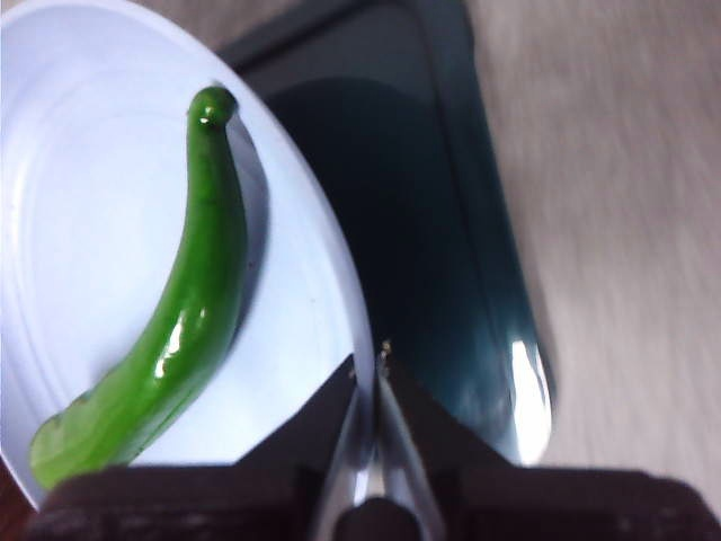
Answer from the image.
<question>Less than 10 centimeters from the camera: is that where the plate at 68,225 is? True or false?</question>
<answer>false</answer>
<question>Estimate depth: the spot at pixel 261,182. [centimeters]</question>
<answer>14.4 centimeters</answer>
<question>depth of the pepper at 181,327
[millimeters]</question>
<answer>149 millimeters</answer>
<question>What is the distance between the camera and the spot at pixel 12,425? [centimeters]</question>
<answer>20.0 centimeters</answer>
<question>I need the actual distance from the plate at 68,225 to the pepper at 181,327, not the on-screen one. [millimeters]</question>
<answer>75 millimeters</answer>
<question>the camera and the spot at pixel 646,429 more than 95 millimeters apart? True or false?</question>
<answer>true</answer>
